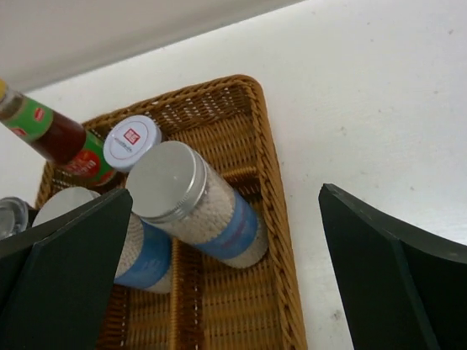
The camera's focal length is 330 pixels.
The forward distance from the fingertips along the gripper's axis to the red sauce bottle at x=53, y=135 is 15 cm.
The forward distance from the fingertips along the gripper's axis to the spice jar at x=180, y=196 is 3 cm.
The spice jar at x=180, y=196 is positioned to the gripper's left.
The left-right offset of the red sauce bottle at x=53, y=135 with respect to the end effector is 18 cm to the left.
